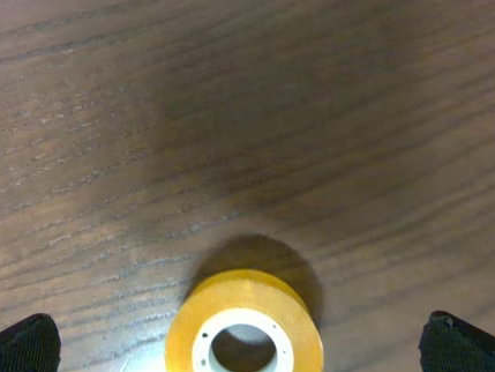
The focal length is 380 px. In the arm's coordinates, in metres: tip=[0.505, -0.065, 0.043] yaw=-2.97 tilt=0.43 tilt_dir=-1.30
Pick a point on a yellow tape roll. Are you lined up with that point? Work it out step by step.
Yellow tape roll: pixel (242, 298)
Spot straight below the gripper: (239, 308)
Error right in the image ≈ 0.001 m
Error up in the image ≈ 0.003 m
Image right, in the arm's axes = (cos(yaw), sin(yaw)) = (cos(-2.97), sin(-2.97)) = (-0.985, -0.171)
Image up, in the arm's axes = (-sin(yaw), cos(yaw)) = (0.171, -0.985)
Move = error right * image right + error up * image up = 0.001 * (-0.985, -0.171) + 0.003 * (0.171, -0.985) = (0.000, -0.003) m
Goal = tip + move = (0.505, -0.065) + (0.000, -0.003) = (0.505, -0.068) m
Distance to move = sqrt(0.000^2 + (-0.003)^2) = 0.003 m
Lined up (within 0.02 m)? 0.003 < 0.02, so yes
